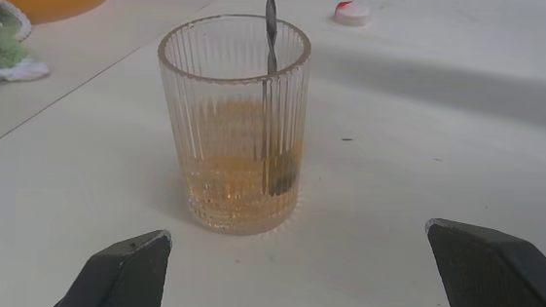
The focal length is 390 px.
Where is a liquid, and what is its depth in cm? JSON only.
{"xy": [241, 182], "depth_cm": 19.4}
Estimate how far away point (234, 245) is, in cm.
20.2
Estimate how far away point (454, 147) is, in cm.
25.5
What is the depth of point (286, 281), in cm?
18.5
